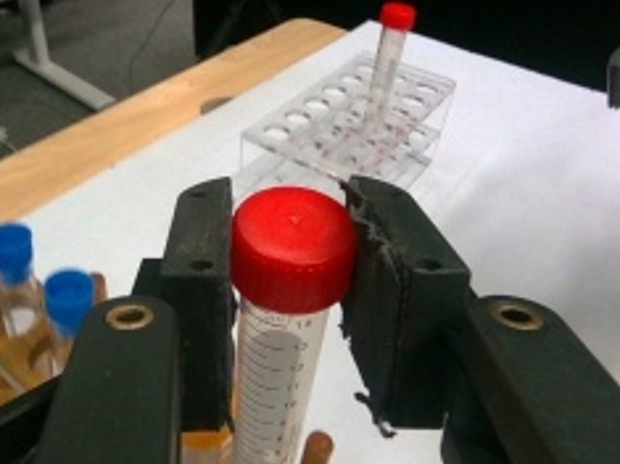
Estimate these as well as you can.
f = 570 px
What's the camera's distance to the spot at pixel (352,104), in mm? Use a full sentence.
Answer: The distance from the camera to the spot at pixel (352,104) is 394 millimetres.
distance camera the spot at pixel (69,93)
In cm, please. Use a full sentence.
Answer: The spot at pixel (69,93) sits 166.3 centimetres from the camera.
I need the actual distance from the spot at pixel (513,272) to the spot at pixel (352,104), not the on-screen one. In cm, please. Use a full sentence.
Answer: distance from the spot at pixel (513,272) to the spot at pixel (352,104) is roughly 15.2 centimetres
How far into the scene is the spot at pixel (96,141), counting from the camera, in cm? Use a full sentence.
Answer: Looking through the camera, the spot at pixel (96,141) is about 48.5 centimetres away.
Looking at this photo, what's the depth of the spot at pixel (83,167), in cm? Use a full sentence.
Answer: The distance between the lens and the spot at pixel (83,167) is 45.4 centimetres.
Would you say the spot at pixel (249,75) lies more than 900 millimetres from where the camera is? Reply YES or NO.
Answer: NO
